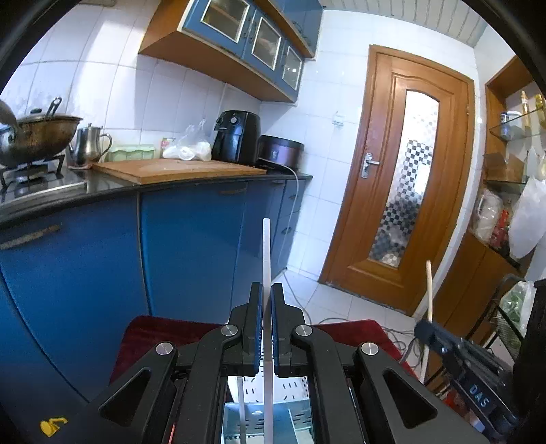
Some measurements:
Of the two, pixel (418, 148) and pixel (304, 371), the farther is pixel (418, 148).
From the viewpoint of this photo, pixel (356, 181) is 133.4 cm away.
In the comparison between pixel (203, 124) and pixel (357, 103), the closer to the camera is pixel (203, 124).
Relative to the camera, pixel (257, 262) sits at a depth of 117.9 cm.
